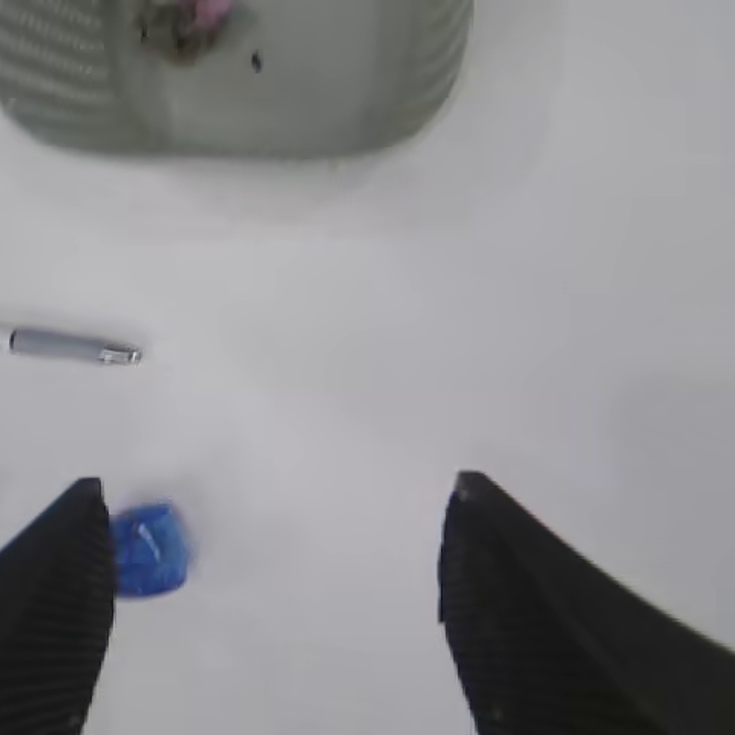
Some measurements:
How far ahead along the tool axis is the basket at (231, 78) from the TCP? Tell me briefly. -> 23.5 centimeters from the fingertips.
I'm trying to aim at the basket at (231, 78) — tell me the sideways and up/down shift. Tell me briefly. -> Jog 1.2 centimeters left and 4.2 centimeters up.
